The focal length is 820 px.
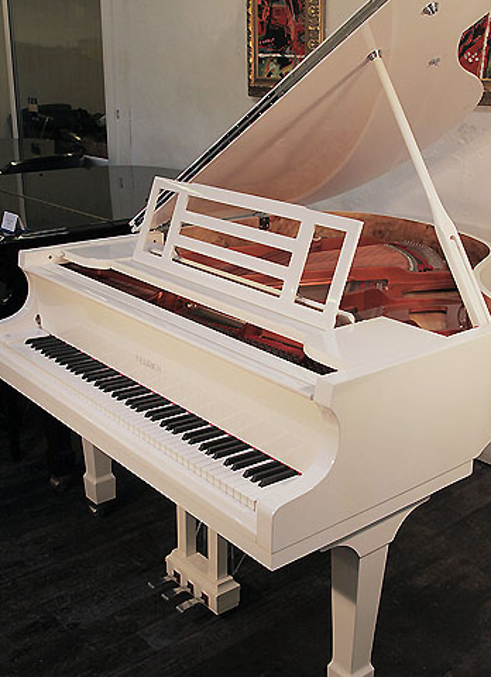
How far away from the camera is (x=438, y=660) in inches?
91.0

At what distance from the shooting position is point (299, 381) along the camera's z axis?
5.73ft

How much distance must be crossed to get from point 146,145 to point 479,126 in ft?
8.14

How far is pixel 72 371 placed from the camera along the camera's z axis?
2384 millimetres

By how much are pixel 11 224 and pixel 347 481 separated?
1807mm

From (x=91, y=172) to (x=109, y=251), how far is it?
194 cm

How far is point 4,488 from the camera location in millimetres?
3174

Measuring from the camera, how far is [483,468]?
3439mm

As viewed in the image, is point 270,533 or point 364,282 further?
point 364,282

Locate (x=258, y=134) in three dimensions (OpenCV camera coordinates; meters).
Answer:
(0.04, -0.56, 2.25)

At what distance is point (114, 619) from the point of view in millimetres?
2468

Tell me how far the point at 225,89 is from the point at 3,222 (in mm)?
1906

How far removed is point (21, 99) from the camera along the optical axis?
6.47 m

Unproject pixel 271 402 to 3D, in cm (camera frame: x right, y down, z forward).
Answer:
(6, 14, 182)

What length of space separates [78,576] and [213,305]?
1129 millimetres

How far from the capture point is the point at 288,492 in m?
1.63

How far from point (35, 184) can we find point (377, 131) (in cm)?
206

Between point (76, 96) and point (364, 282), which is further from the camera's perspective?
point (76, 96)

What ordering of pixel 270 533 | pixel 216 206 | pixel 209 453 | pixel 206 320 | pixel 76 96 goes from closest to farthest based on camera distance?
pixel 270 533
pixel 209 453
pixel 206 320
pixel 216 206
pixel 76 96

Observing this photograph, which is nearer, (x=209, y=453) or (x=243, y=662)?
(x=209, y=453)

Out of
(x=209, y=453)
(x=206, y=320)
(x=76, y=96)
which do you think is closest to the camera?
(x=209, y=453)

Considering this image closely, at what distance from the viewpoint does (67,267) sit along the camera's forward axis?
8.66 feet

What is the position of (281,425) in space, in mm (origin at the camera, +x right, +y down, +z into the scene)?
(80, 192, 1812)
